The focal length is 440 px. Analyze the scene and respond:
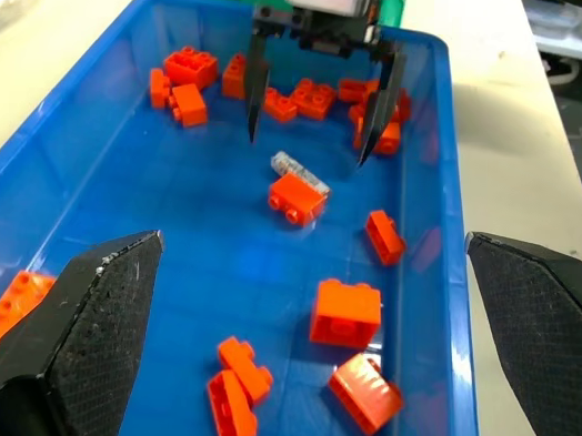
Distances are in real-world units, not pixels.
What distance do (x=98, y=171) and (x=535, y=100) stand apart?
0.390 metres

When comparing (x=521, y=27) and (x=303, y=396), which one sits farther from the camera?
(x=521, y=27)

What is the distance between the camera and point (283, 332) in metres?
0.229

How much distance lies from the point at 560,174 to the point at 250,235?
25.6 centimetres

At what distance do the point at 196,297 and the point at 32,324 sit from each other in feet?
0.586

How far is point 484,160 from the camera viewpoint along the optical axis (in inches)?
13.62

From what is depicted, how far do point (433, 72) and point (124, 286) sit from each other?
11.11 inches

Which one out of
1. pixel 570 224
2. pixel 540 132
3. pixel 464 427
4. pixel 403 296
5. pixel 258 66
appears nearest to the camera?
pixel 464 427

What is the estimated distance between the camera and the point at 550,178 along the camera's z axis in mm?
346

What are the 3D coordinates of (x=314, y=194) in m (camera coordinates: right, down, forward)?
(0.014, -0.014, 0.274)

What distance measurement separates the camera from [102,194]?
27.5cm

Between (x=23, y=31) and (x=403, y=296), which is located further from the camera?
(x=23, y=31)

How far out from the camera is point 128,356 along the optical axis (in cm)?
7.8

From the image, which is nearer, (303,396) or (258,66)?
(303,396)

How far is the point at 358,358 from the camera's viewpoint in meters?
0.211

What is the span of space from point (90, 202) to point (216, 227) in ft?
0.267

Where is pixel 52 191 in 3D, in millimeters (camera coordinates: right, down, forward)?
(-138, -16, 249)

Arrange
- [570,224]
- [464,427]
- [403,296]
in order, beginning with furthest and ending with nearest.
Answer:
[570,224]
[403,296]
[464,427]

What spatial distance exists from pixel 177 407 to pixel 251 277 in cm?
7.8

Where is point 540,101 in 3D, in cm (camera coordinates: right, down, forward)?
(23.4, -11.0, 41.8)

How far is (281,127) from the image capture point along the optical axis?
332 millimetres

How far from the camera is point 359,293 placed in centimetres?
21.7

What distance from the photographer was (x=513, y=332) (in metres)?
0.085
